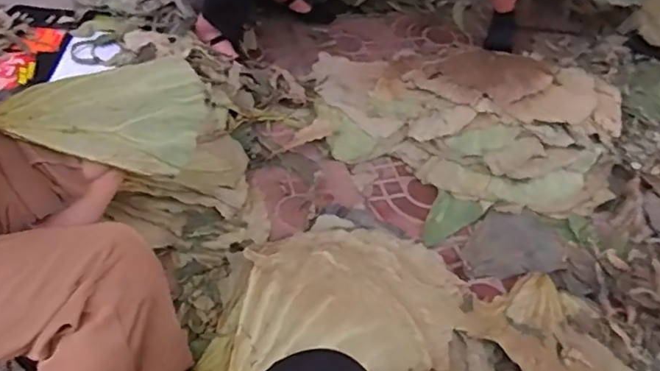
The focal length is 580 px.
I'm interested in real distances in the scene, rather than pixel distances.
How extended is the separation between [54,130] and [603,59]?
5.557 ft

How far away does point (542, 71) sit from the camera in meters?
1.550

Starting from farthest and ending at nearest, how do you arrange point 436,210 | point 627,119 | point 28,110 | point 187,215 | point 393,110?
point 627,119 > point 393,110 > point 436,210 > point 187,215 > point 28,110

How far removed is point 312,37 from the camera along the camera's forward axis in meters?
1.975

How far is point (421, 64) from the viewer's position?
166.8 centimetres

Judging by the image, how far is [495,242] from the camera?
1301 millimetres

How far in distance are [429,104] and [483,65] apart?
20.8 centimetres

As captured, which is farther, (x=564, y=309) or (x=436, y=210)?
(x=436, y=210)

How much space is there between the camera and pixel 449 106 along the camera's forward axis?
4.970 feet

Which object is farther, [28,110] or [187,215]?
[187,215]

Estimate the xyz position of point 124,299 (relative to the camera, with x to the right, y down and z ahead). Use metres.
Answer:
(-0.253, 0.141, 0.711)

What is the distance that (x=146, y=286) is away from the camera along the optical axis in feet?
2.390

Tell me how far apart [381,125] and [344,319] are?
2.159 ft

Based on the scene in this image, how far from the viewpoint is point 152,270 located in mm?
730

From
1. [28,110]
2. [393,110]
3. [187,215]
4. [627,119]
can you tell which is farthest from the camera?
[627,119]

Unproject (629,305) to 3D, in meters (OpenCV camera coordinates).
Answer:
(0.617, 0.248, 1.217)

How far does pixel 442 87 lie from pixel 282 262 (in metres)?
0.734

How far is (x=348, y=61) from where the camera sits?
1.755 m

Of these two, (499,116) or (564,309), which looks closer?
(564,309)

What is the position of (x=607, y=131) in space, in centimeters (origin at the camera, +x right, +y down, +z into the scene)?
(73.5, -14.3, 157.2)

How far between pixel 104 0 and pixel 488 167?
4.614 ft

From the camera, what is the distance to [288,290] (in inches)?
39.45

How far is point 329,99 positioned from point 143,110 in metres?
0.750
